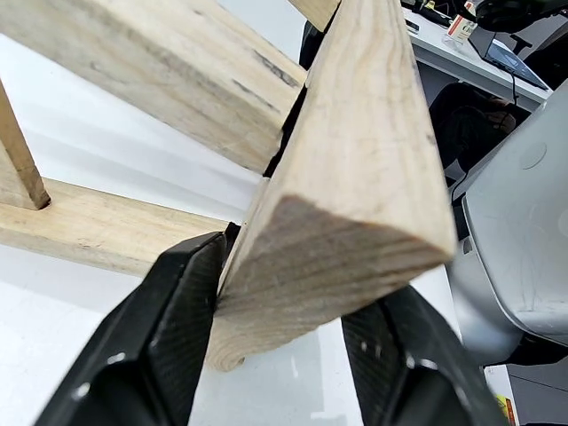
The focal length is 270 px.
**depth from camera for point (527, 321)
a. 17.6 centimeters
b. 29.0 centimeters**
a

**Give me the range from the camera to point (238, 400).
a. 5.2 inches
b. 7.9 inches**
a

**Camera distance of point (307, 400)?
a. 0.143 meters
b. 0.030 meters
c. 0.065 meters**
a

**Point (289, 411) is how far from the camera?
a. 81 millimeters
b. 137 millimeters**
b

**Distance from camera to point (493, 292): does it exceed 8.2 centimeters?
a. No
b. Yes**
b

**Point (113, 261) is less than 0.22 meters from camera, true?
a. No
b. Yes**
b

